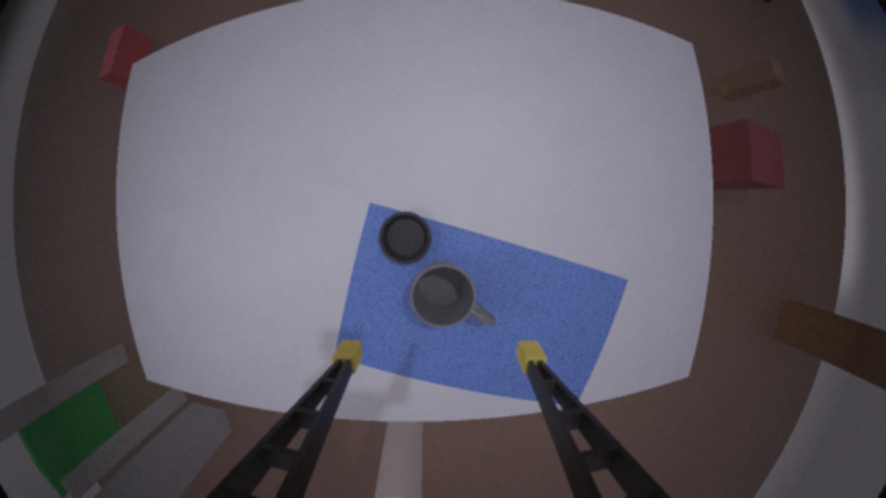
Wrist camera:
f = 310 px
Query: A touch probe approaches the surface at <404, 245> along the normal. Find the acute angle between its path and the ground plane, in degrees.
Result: 90 degrees
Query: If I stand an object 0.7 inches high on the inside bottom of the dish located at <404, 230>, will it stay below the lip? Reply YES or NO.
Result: NO
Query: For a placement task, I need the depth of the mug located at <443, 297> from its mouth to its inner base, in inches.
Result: 2.4 inches
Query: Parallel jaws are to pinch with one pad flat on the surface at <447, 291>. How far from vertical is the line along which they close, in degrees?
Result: 0 degrees
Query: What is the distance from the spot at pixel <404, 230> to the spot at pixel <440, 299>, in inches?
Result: 3.9 inches
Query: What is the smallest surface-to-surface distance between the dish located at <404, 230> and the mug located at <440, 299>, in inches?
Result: 0.4 inches
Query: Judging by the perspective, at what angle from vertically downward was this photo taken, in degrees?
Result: 7 degrees
